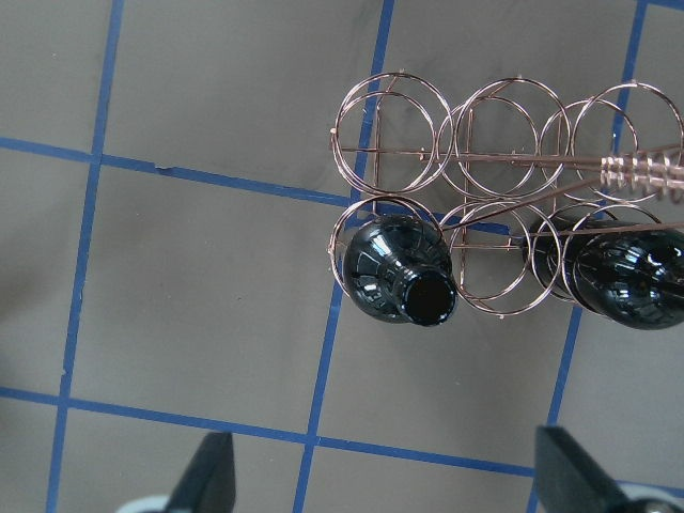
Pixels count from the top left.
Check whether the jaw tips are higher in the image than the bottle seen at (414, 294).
No.

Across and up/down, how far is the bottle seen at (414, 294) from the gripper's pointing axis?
It's 2 cm to the right and 4 cm up.

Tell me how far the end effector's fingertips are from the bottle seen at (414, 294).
I estimate 8 cm.

